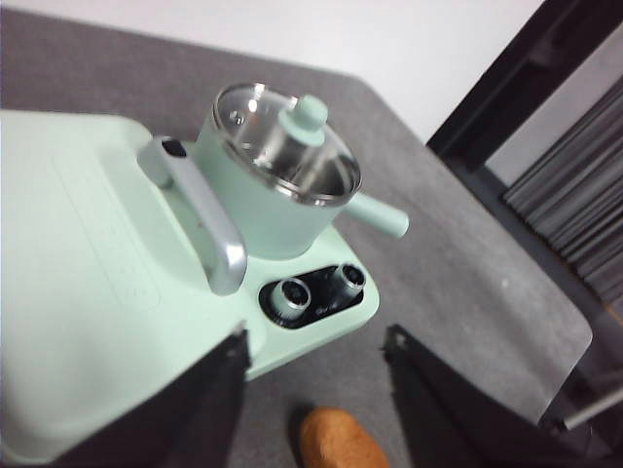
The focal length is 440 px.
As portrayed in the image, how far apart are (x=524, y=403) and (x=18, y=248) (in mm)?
593

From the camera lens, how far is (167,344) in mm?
284

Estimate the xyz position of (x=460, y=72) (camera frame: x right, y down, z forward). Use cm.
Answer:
(45.2, -51.6, 141.6)

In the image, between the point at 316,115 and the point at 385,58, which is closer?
the point at 316,115

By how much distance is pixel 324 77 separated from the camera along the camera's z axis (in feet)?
3.245

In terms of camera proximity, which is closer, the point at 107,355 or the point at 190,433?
the point at 190,433

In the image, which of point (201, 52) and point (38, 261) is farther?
point (201, 52)

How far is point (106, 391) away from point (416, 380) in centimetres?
21.6

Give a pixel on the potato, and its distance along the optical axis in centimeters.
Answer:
(340,440), 35.9 centimeters

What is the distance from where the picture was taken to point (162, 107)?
591 mm

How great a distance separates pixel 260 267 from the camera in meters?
0.413

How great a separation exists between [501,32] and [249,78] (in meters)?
0.970

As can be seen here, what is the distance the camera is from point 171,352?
281 millimetres

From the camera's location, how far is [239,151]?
1.186ft

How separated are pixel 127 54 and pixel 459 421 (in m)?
0.694

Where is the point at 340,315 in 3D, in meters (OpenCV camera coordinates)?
(0.021, 0.079, 0.430)

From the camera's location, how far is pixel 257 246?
1.349 feet

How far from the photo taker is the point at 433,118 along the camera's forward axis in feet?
5.222
